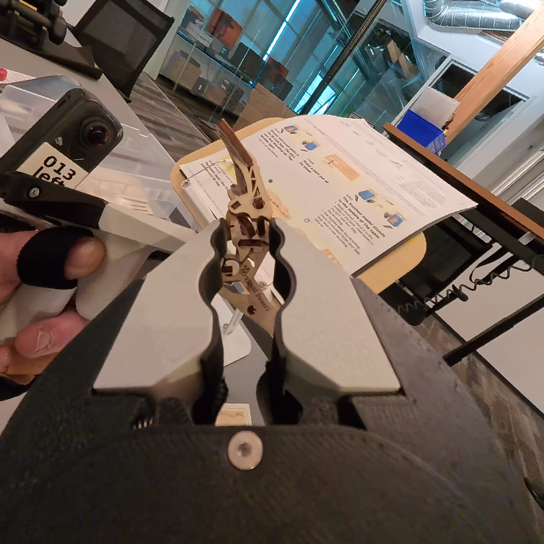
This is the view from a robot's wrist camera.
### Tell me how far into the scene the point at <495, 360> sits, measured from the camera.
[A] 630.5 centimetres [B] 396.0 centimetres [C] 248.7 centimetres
B

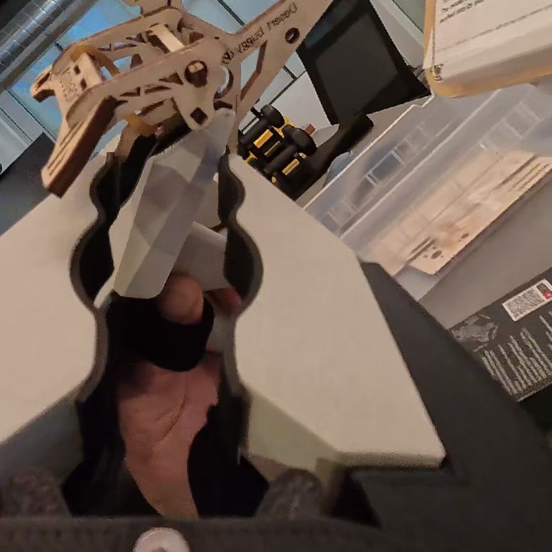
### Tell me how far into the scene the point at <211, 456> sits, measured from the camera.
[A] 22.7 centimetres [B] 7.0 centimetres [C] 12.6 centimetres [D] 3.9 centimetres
A

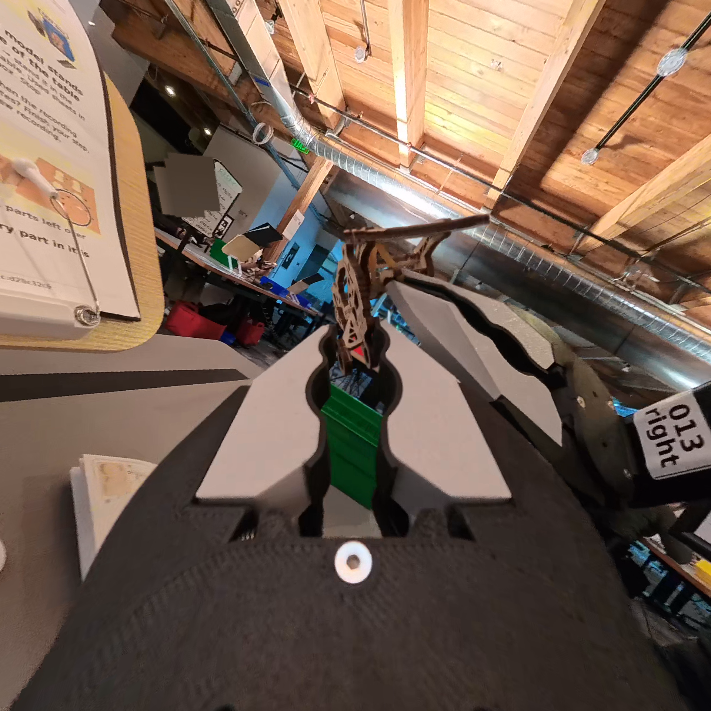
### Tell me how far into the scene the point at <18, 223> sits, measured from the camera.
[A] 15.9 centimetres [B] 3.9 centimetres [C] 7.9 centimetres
A

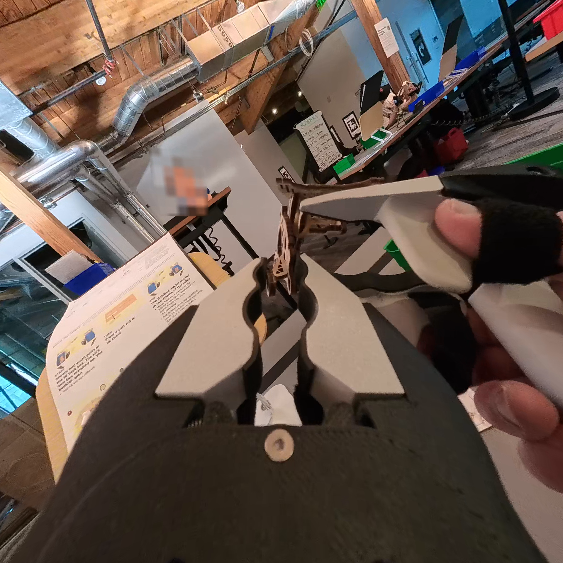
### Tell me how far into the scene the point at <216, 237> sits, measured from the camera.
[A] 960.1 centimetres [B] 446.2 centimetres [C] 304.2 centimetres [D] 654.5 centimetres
B

